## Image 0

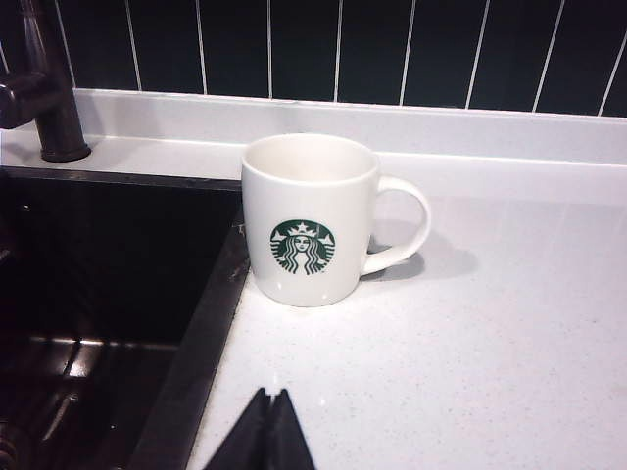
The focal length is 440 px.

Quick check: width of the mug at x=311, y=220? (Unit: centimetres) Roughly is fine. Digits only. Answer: 12
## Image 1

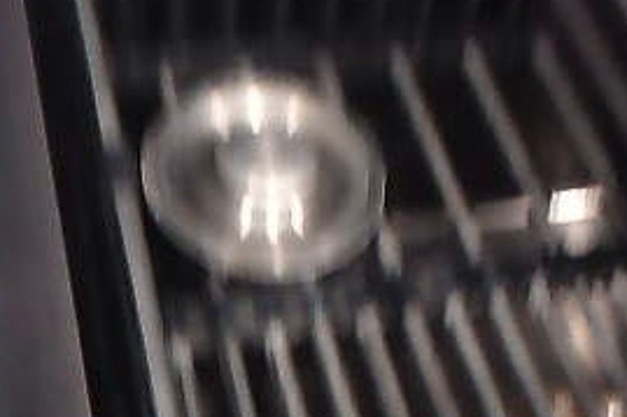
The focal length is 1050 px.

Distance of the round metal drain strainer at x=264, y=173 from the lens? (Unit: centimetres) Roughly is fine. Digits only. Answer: 37
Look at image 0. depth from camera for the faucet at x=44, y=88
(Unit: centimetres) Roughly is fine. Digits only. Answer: 44
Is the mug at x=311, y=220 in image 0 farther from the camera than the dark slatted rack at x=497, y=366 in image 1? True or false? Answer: False.
